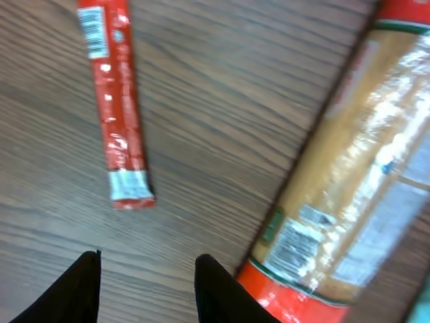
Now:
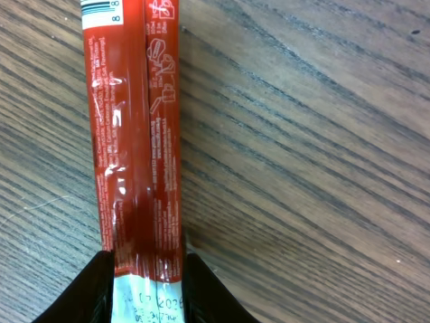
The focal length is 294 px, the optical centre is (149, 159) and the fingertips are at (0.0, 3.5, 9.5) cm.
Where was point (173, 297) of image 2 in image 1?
[142, 177]
